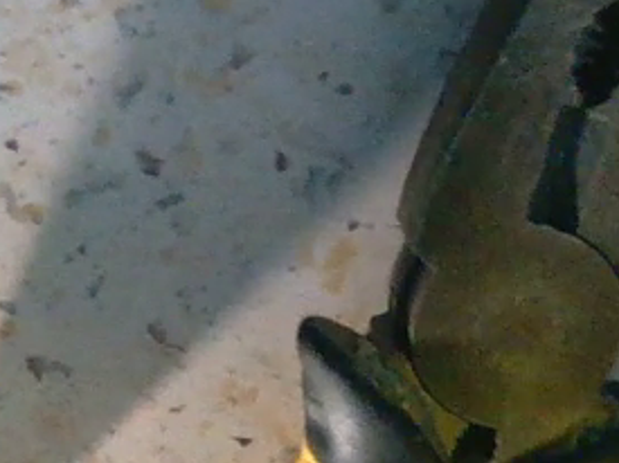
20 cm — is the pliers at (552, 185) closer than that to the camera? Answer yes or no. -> Yes
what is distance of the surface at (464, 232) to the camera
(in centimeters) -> Approx. 7.4 cm
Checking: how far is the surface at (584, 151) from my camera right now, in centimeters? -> Approx. 7.2 cm
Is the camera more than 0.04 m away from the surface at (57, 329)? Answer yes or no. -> Yes
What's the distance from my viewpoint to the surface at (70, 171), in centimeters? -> Approx. 8.2 cm
